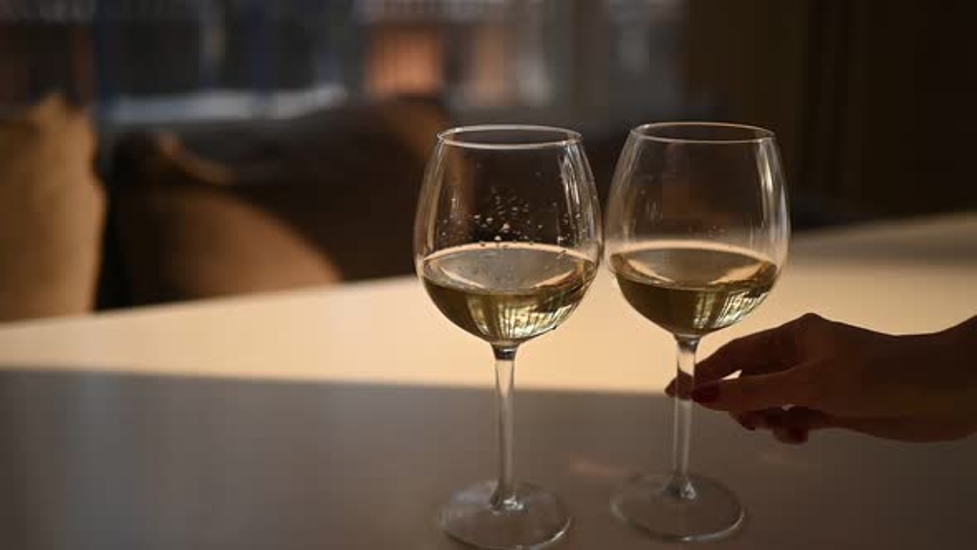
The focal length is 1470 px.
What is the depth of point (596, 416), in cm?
88.0
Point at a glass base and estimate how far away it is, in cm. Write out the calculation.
Location: (679, 507)
Endpoints: (611, 499), (744, 516)
Apparent span = √((744 - 611)² + (516 - 499)²) = 134 px
Real span ≈ 7.0 cm
Depth = focal length × real span / apparent span = 1470 × 7.0 / 134 = 76.8 cm
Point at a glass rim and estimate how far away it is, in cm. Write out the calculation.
Location: (515, 128)
Endpoints: (437, 136), (582, 136)
Apparent span = 582 - 437 = 145 px
Real span ≈ 7.2 cm
Depth = focal length × real span / apparent span = 1470 × 7.2 / 145 = 73.0 cm
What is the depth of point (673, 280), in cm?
75.7
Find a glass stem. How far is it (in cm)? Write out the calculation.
Location: (504, 426)
Endpoints: (504, 347), (504, 507)
Apparent span = 507 - 347 = 160 px
Real span ≈ 8.2 cm
Depth = focal length × real span / apparent span = 1470 × 8.2 / 160 = 75.3 cm
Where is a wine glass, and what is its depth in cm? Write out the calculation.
Location: (693, 282)
Endpoints: (676, 540), (706, 123)
Apparent span = √((706 - 676)² + (540 - 123)²) = 418 px
Real span ≈ 21.5 cm
Depth = focal length × real span / apparent span = 1470 × 21.5 / 418 = 75.6 cm
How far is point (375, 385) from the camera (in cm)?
92.4
